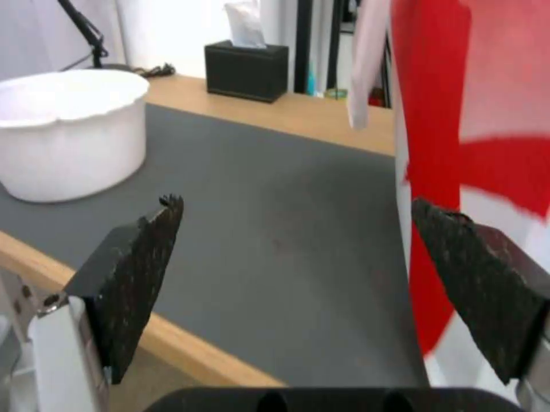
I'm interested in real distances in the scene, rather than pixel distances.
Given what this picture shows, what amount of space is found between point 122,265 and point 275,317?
208 millimetres

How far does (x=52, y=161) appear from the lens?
35.6 cm

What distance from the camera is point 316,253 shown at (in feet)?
1.10

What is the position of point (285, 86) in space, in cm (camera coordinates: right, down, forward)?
(2.7, -25.9, 79.7)

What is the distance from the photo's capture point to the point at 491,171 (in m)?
0.15

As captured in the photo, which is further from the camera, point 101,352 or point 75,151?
point 75,151

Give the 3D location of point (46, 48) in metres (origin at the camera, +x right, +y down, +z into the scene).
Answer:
(-0.885, -0.456, 1.062)

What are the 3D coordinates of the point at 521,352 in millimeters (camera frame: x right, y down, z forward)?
(69, 31, 77)

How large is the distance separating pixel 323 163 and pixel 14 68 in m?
1.17

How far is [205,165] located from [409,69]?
354mm

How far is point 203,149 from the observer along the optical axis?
523 mm

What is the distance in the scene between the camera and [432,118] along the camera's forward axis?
0.597 ft

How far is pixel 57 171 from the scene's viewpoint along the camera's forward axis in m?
0.36

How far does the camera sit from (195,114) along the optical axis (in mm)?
648

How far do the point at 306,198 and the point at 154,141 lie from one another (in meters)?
0.32

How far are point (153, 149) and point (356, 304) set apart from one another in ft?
1.36

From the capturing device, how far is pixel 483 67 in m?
0.15

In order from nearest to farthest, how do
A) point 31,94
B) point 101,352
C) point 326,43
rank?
point 101,352 → point 31,94 → point 326,43

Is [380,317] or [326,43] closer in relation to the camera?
[380,317]

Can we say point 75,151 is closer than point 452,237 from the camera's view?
No

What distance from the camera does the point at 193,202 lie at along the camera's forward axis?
1.320 feet

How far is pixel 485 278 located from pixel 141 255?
4.42 inches

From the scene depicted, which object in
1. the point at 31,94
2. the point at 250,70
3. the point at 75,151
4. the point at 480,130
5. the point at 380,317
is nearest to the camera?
the point at 480,130
